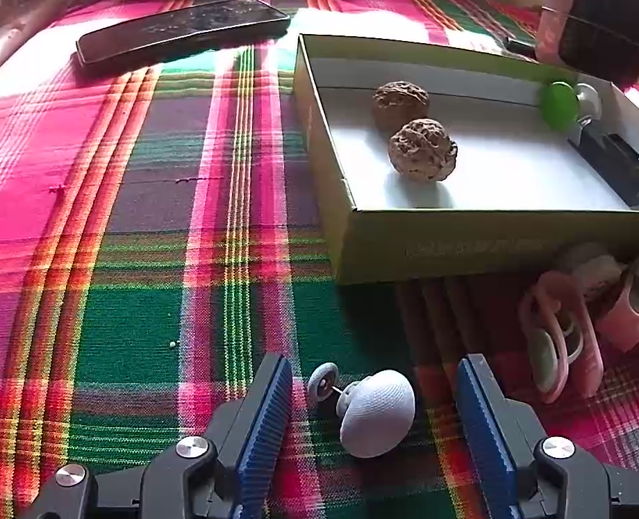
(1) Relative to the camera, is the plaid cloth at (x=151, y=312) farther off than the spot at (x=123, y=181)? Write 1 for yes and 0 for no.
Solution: 0
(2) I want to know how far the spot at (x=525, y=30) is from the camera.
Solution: 42.6 centimeters
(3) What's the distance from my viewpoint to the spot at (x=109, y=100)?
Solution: 21.8 centimeters
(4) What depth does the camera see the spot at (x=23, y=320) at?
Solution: 12.8 centimeters
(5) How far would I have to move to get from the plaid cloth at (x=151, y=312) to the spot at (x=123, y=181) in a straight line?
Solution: 7.2 centimeters
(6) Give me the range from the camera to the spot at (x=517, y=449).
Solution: 7.3 centimeters
